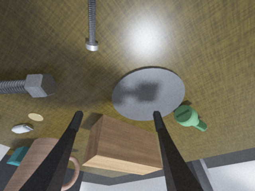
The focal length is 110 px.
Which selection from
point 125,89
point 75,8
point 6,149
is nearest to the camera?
point 75,8

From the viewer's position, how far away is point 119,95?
14.9 centimetres

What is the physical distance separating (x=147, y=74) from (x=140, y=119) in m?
0.091

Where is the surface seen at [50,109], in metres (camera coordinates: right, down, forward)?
(-0.122, 0.023, 0.173)

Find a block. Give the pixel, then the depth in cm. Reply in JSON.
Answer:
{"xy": [121, 147], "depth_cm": 16.5}

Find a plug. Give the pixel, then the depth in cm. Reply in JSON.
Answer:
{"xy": [22, 128], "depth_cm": 19.3}

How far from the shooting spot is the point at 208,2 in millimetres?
88

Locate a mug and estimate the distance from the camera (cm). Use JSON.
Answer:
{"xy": [33, 162], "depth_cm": 20.1}

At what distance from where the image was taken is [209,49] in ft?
0.371

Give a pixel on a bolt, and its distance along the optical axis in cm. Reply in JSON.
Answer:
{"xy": [92, 27], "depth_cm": 9.0}

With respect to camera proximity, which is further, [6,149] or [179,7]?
[6,149]

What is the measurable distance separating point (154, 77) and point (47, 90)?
12.3 centimetres

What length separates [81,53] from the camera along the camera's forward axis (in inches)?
4.46

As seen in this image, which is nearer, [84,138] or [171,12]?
[171,12]

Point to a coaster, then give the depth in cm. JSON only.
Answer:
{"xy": [147, 93], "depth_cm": 14.8}

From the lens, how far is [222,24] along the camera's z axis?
98mm

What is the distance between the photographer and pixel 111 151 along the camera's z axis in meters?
0.152

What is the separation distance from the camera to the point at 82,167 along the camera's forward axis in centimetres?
39.2

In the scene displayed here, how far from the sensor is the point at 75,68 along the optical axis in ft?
0.409

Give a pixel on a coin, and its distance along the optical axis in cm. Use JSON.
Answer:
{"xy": [36, 116], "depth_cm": 18.1}

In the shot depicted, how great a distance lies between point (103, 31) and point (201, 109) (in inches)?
7.31

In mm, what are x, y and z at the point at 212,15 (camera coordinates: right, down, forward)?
(73, -69, 93)
